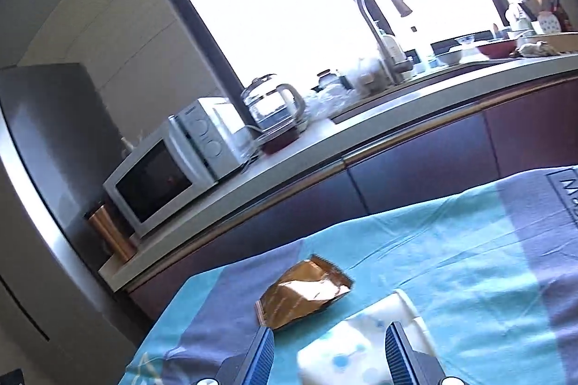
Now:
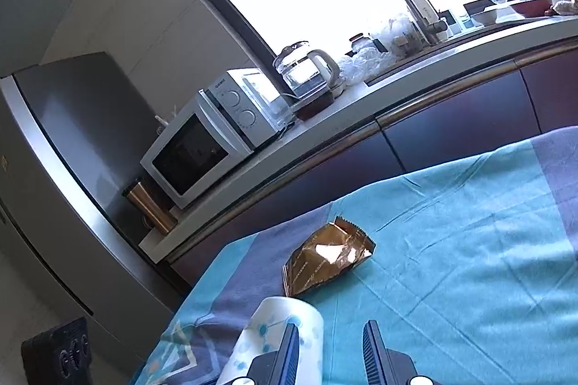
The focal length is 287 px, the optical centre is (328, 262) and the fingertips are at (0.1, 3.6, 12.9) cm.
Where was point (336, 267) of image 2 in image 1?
[314, 303]
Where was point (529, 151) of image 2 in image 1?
[494, 193]
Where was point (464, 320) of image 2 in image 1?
[443, 348]
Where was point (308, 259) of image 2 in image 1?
[285, 294]
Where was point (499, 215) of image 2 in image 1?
[468, 253]
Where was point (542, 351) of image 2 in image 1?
[517, 367]
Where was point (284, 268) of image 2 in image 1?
[259, 303]
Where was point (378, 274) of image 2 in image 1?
[355, 309]
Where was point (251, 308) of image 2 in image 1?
[225, 342]
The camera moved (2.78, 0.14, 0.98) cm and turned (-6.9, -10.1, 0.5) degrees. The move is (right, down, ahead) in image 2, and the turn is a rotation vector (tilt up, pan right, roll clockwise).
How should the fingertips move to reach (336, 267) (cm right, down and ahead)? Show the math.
In image 1: (314, 303)
Lens distortion: small
With the camera's turn undone = (314, 303) rotated by (6.9, 10.1, -0.5) degrees = (365, 268)
Parallax in x = 365 - 336 = 29 px
Pixels from centre = 365 - 328 = 37 px
Depth = (focal length * move right - pixels from centre * move ahead) / parallax = (287 * 2.78 - 37 * 0.98) / 29 = (797.86 - 36.26) / 29 = 761.6 / 29 = 26.3 cm
Right of the camera = (x - centre x) * depth / focal length = (336 - 328) * 26.3 / 287 = 0.7 cm
Down from the camera = (y - centre y) * depth / focal length = (267 - 262) * 26.3 / 287 = 0.5 cm
Offset = (right, down, depth) - fingertips = (0.7, 0.5, 26.3) - (0.1, 3.6, 12.9) = (0.6, -3.1, 13.4) cm
Between the fingers? no
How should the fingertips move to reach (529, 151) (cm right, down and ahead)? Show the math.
In image 1: (494, 193)
Lens distortion: too large to triangulate
Estimated depth: about 21.0 cm
Right of the camera: about 19.3 cm
Down from the camera: about -10.7 cm
Offset = (right, down, depth) - fingertips = (19.3, -10.7, 21.0) - (0.1, 3.6, 12.9) = (19.2, -14.3, 8.1) cm
Between the fingers? no
